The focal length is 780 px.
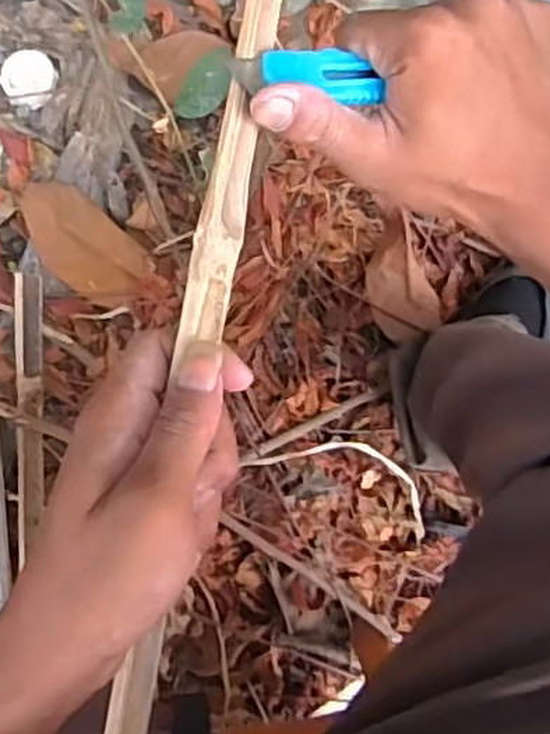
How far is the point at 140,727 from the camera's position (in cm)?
29.1

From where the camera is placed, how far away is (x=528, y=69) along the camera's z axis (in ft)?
1.025

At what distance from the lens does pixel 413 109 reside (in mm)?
302

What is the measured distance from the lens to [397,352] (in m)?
0.809

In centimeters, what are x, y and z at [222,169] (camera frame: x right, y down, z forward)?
(-2.1, -7.4, 28.7)

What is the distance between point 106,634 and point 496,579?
1.063 feet

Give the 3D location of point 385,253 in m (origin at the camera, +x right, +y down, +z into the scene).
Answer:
(0.107, -0.119, 0.822)

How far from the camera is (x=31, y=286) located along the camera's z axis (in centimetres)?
69.3

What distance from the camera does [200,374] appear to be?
0.275m

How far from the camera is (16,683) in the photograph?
0.815 feet

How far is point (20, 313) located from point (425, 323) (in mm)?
420

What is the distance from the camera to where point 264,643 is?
2.580ft

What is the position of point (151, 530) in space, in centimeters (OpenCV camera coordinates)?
(-4.0, 5.1, 24.4)

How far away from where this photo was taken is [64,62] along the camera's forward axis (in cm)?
78.4
